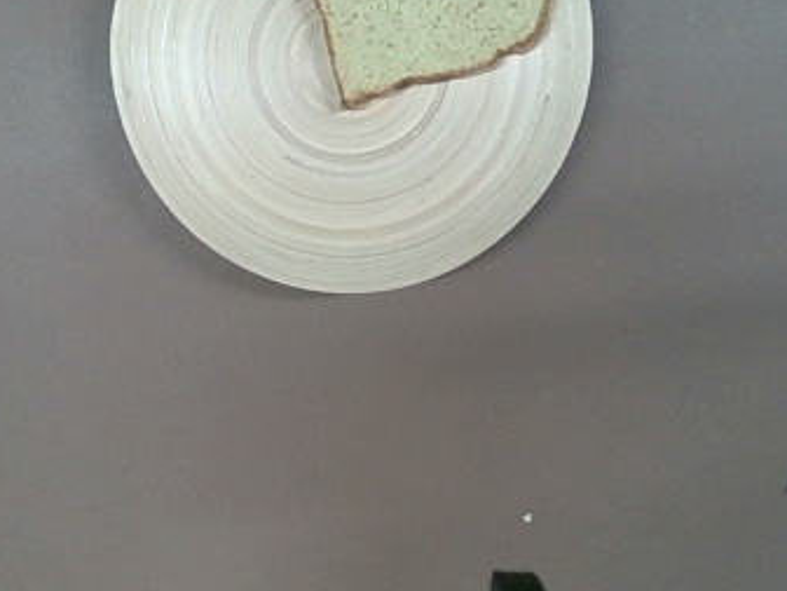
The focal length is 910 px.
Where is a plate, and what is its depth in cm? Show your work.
Position in the image: (322, 195)
Edges: (113, 48), (591, 48)
Size in pixels = 591 − 113 = 478 px
Physical size ≈ 30.2 cm
Depth = focal length × physical size ÷ size in pixels = 910 × 30.2 ÷ 478 = 57.5 cm
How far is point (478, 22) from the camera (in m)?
0.565
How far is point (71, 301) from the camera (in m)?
0.643
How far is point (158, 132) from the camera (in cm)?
59.1
